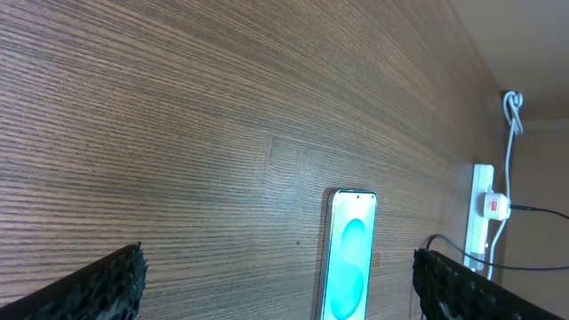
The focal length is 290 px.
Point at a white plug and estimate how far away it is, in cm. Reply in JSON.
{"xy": [496, 210], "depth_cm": 51.8}
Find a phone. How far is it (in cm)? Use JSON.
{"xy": [352, 204], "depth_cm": 26.5}
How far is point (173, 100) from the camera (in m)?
0.158
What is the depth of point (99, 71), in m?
0.133
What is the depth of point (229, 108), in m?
0.182
